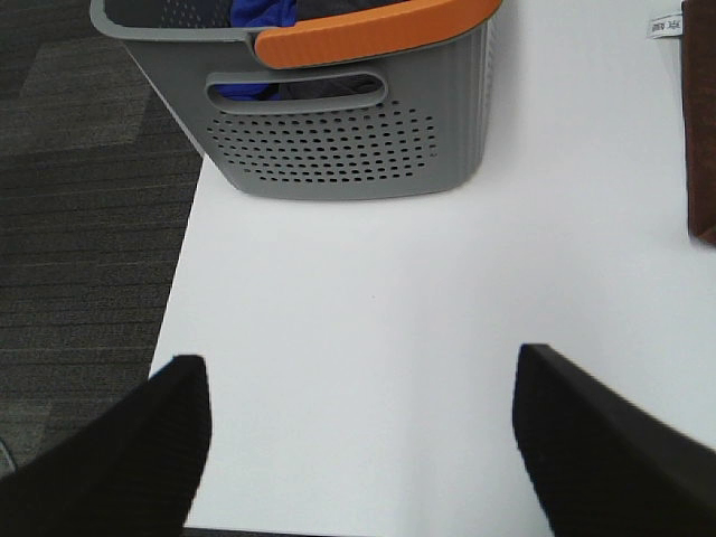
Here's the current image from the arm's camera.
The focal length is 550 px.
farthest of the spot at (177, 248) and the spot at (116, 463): spot at (177, 248)
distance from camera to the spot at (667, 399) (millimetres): 352
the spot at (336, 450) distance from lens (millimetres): 377
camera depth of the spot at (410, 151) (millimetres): 409
